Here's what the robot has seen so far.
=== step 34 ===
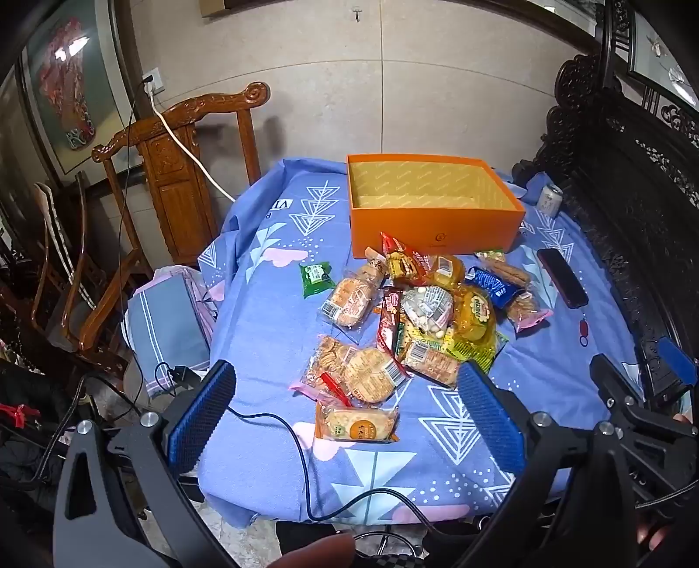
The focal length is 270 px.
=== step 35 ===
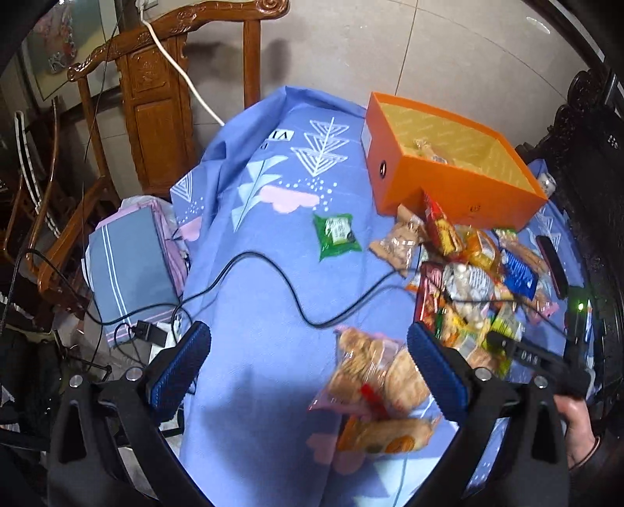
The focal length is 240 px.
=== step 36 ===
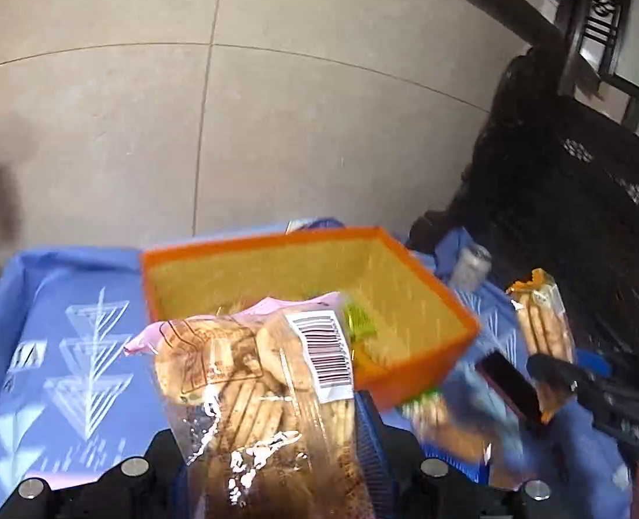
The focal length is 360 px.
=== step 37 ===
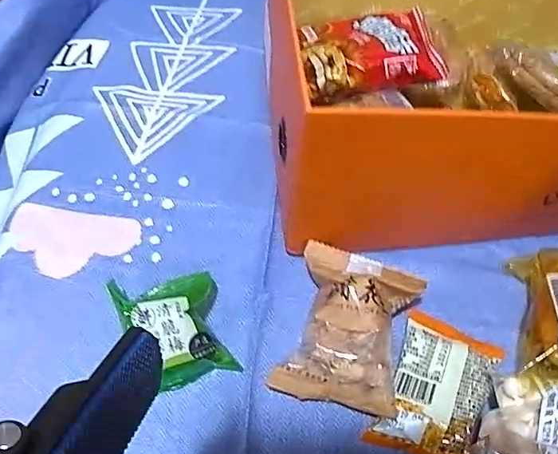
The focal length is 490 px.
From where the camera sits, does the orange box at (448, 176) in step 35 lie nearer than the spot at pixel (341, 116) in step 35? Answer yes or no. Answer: yes
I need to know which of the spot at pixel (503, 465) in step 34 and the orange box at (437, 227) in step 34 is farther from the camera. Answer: the orange box at (437, 227) in step 34
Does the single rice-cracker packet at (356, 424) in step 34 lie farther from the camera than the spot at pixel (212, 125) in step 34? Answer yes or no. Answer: no
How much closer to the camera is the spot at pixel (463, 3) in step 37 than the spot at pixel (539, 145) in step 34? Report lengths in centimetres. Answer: 18.4 centimetres
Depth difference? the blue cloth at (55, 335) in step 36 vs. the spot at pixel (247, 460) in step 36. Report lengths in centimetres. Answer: 27.6 centimetres
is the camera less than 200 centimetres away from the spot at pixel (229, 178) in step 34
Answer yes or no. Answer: yes
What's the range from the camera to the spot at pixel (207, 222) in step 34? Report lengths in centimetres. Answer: 69.1 centimetres
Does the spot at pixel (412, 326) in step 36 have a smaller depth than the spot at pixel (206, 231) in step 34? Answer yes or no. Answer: yes
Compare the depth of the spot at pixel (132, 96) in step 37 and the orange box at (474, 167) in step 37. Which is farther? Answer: the spot at pixel (132, 96) in step 37
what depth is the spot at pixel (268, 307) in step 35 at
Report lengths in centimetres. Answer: 27.1 centimetres
